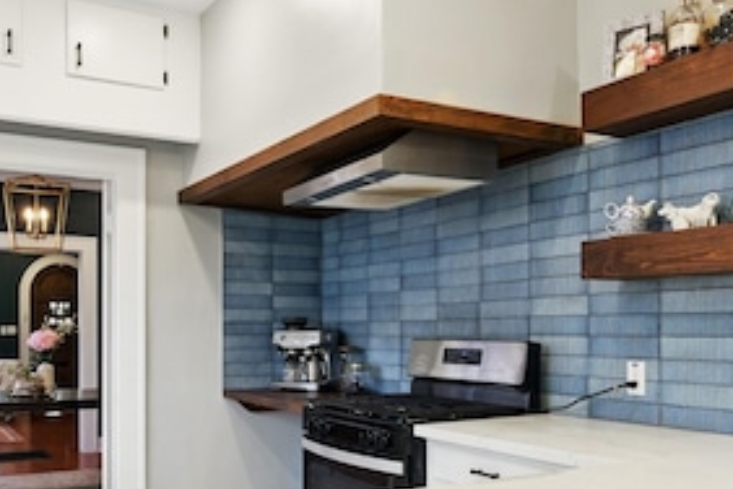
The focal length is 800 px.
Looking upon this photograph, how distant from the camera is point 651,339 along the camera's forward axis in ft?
8.58

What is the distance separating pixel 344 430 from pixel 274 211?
1.65 meters

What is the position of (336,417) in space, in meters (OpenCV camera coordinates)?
(-0.12, 0.68, 3.07)

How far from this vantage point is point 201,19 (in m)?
3.90

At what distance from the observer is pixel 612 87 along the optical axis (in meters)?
2.55

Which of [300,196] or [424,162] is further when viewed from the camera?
[300,196]

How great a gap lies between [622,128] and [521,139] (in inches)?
13.4

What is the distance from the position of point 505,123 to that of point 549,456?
112 cm

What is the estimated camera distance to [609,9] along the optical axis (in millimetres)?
2852

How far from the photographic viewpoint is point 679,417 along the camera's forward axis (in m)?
2.50

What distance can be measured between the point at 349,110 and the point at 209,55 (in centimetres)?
145

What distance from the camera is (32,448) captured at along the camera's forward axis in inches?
287

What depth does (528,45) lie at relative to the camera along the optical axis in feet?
9.23

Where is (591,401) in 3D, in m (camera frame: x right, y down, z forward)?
(0.78, 0.56, 2.80)

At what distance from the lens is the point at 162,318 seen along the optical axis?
3.99 m

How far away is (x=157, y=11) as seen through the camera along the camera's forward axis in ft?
12.5

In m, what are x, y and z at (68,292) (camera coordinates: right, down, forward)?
(-3.53, 0.58, 9.26)

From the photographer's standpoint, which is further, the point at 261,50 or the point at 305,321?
the point at 305,321

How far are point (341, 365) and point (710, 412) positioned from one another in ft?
6.91

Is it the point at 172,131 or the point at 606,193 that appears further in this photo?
the point at 172,131

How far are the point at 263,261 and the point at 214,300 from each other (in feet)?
1.18

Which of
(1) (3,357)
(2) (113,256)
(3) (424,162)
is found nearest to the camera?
(3) (424,162)

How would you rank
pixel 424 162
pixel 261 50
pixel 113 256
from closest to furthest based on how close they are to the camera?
pixel 424 162, pixel 261 50, pixel 113 256
